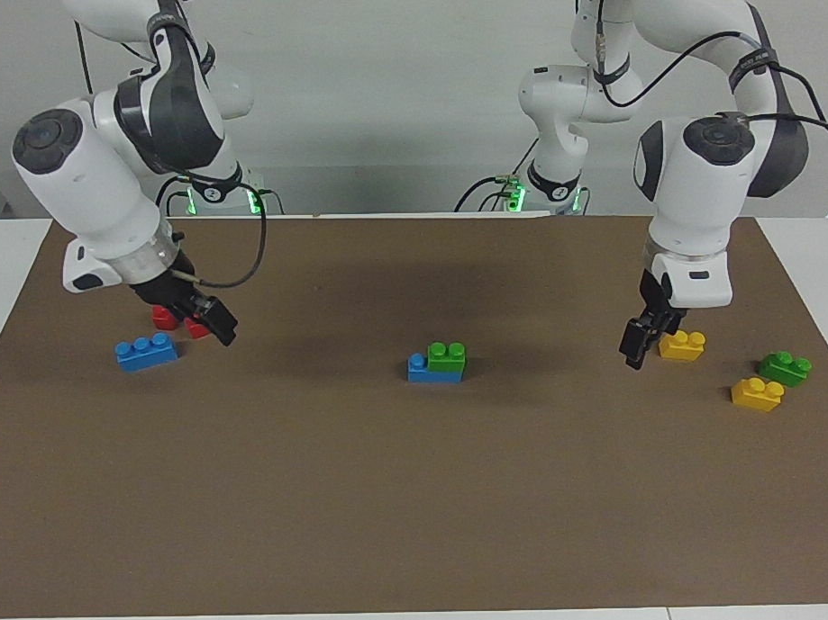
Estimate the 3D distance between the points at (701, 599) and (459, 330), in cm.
56.9
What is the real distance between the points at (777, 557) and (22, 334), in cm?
134.0
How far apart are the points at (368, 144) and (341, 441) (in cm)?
120.8
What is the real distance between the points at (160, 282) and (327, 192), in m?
1.411
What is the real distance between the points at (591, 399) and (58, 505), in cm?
89.6
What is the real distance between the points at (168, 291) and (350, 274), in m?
0.527
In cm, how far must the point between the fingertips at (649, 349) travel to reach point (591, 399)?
19.3
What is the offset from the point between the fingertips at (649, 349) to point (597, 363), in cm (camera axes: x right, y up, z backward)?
0.1, -3.5, -20.6
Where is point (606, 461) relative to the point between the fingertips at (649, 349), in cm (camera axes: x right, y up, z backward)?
-2.4, -19.0, -10.0
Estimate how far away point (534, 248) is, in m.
1.199
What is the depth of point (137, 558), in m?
0.821
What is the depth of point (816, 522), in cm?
86.8
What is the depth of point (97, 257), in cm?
58.9
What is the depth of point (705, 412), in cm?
97.4
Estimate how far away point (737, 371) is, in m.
1.026
